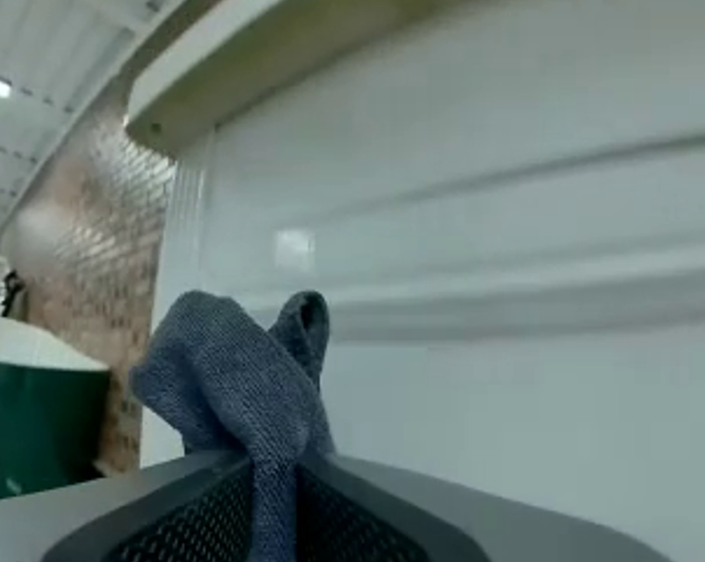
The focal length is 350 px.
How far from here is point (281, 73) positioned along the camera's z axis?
190 mm

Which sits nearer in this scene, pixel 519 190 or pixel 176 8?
pixel 519 190

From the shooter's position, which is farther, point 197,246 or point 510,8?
point 197,246

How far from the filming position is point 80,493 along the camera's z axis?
0.192ft

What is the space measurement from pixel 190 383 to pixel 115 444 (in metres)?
1.313

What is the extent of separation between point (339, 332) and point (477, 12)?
0.161m

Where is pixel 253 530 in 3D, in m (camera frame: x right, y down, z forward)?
(-0.026, 0.074, 0.089)

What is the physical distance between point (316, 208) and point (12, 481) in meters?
1.399

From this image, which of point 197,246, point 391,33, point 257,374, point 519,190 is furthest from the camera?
point 197,246

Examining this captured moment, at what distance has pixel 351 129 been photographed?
0.547 ft

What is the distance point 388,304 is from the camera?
14.3 centimetres

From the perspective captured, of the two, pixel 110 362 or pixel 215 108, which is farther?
pixel 110 362

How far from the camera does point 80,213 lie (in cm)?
174.7

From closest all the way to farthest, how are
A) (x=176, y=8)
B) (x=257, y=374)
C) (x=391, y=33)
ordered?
1. (x=257, y=374)
2. (x=391, y=33)
3. (x=176, y=8)

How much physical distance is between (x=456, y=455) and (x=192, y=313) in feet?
0.345

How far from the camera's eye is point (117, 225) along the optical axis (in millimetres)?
1377

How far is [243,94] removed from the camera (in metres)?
0.204

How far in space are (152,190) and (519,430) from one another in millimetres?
1485

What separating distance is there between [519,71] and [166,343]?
0.557 ft

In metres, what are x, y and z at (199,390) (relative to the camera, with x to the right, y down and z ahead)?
(-0.047, 0.035, 0.101)

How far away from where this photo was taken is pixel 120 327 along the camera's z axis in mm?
1177

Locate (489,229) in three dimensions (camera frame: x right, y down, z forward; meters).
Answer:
(0.050, -0.018, 0.129)

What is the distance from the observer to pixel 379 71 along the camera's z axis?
16.4cm
